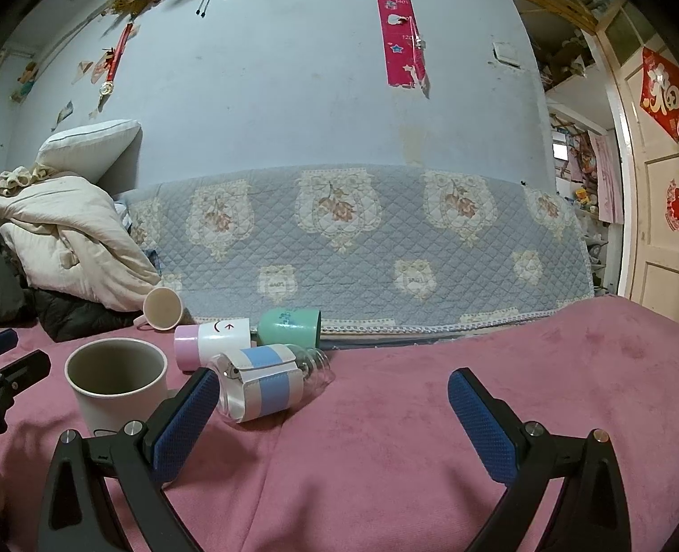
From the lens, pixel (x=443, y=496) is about 5.4 in away.
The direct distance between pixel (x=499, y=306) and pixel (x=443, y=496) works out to 19.0 in.
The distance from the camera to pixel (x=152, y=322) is 17.0 in.
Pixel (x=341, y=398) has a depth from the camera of 11.6 in.
